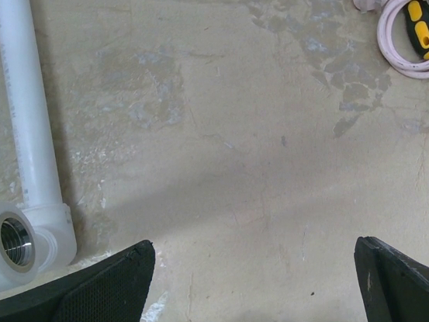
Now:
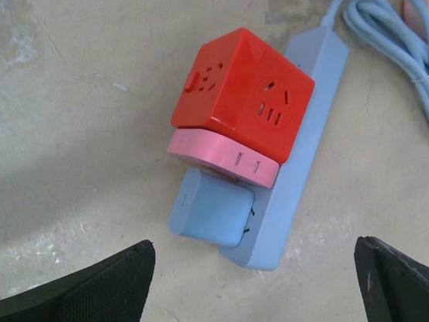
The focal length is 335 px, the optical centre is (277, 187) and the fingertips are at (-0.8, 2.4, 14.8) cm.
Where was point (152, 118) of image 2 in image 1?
[246, 170]
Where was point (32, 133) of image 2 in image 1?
[165, 170]
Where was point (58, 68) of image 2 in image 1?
[191, 129]
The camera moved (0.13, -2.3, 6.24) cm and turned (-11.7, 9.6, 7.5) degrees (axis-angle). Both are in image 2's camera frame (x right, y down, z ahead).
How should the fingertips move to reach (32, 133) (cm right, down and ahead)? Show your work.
Match in image 1: (165, 170)
Lens distortion: small
Corrected for the turn = (165, 170) rotated by (11.7, -9.6, -7.5) degrees = (88, 116)
Shift in x = 88 - 32 = 56 px
Pixels from centre = 88 - 277 = -189 px
Depth = (focal length · move right - pixels from centre · move ahead) / shift = (335 · 0.13 - (-189) · 6.24) / 56 = (43.55 - (-1179.36)) / 56 = 1222.91 / 56 = 21.8 cm
Right of the camera ≈ -16.2 cm
Down from the camera ≈ -3.6 cm
From the fingertips = (right, down, depth) - fingertips = (-16.2, -3.6, 21.8) - (-0.8, 2.4, 14.8) = (-15.4, -6.0, 7.0) cm
Is that point where the fingertips would close? no
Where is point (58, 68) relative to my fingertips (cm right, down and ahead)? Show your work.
Match in image 1: (191, 129)
Lens distortion: small
Corrected for the turn = (191, 129) rotated by (11.7, -9.6, -7.5) degrees = (108, 66)
Shift in x = 108 - 58 = 50 px
Pixels from centre = 108 - 277 = -169 px
Depth = (focal length · move right - pixels from centre · move ahead) / shift = (335 · 0.13 - (-169) · 6.24) / 50 = (43.55 - (-1054.56)) / 50 = 1098.11 / 50 = 22.0 cm
Right of the camera ≈ -14.6 cm
Down from the camera ≈ -8.0 cm
From the fingertips = (right, down, depth) - fingertips = (-14.6, -8.0, 22.0) - (-0.8, 2.4, 14.8) = (-13.8, -10.4, 7.2) cm
Is that point where the fingertips would close? no
